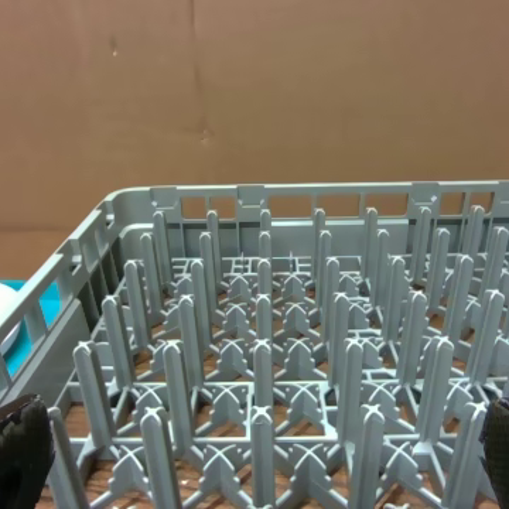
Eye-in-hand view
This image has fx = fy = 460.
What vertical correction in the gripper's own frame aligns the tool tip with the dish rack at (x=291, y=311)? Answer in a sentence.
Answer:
The gripper's vertical error to the dish rack at (x=291, y=311), expressed in its own frame, is 5.8 in down.
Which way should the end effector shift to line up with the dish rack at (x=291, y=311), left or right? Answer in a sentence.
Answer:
The side of the gripper that the dish rack at (x=291, y=311) is on is the right.
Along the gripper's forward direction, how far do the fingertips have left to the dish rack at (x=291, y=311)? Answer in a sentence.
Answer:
Moving straight along its axis, the tool tip reaches the level of the dish rack at (x=291, y=311) after 11.0 in.
